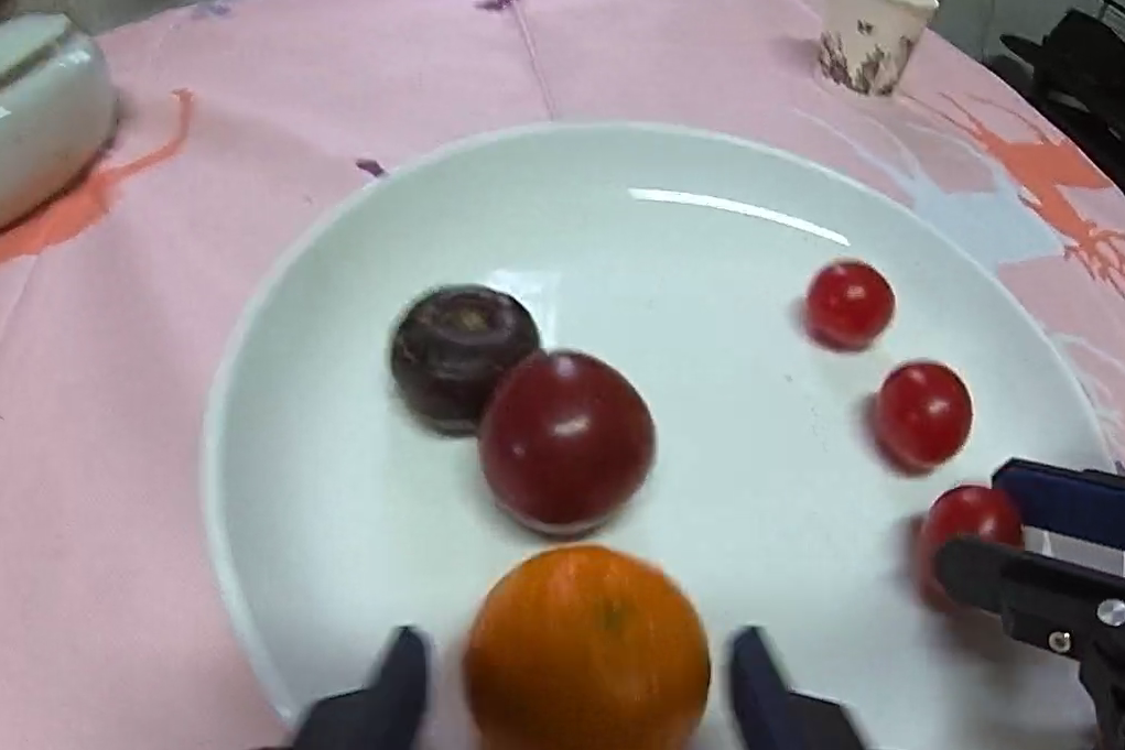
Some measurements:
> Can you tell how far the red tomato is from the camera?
In camera coordinates, the red tomato has a depth of 14.4 cm.
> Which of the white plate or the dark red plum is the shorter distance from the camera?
The nearer to the camera, of the white plate and the dark red plum, is the dark red plum.
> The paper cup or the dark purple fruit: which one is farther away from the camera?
In terms of distance to the camera, between the paper cup and the dark purple fruit the larger belongs to the paper cup.
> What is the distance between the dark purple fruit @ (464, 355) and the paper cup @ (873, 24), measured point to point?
In the real scene, the dark purple fruit and the paper cup are separated by 33.7 cm, point to point.
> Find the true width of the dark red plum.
For the dark red plum, the width is 4.0 cm.
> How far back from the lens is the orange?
The range from the camera to the orange is 10.4 cm.
